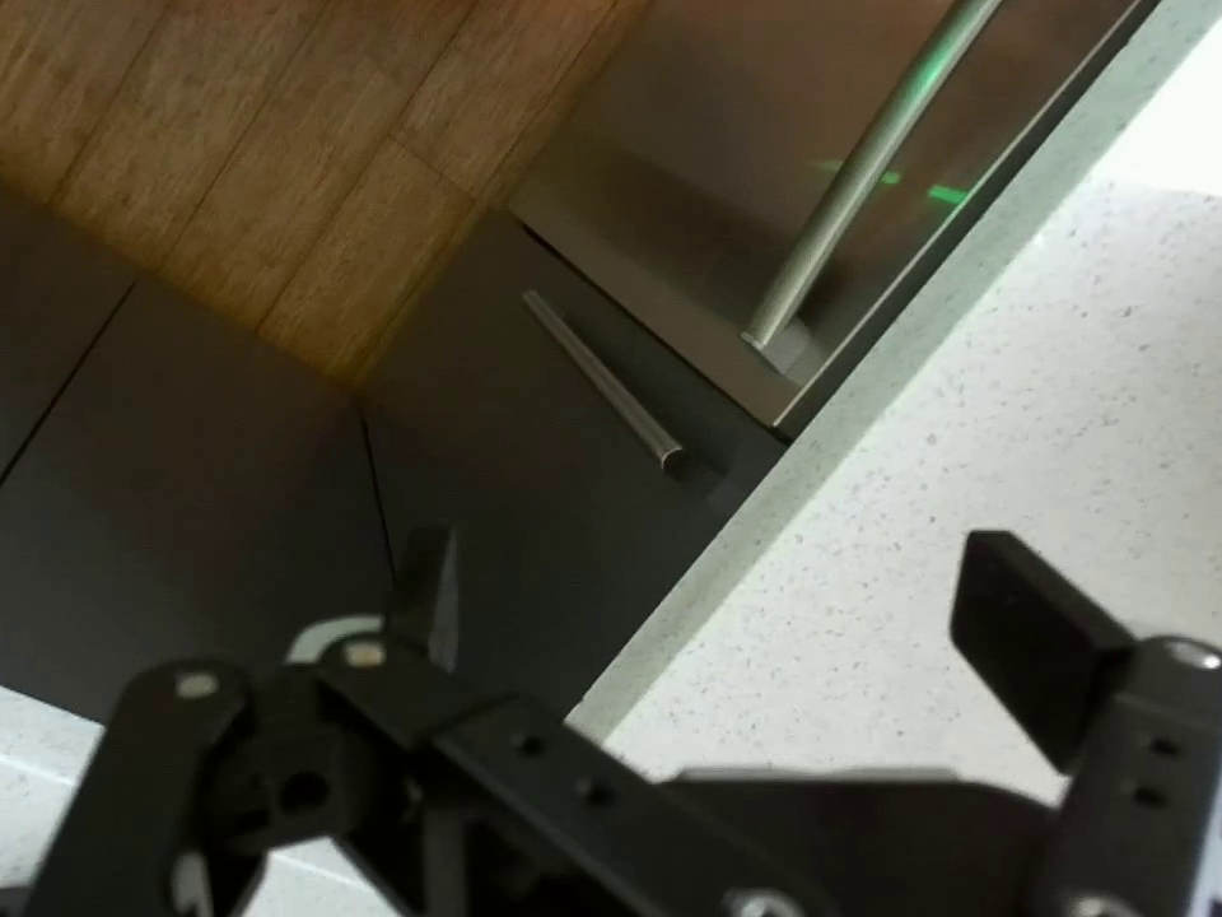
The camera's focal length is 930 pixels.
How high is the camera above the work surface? ~0.315 m
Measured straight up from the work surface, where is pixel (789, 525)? ~0.000 m
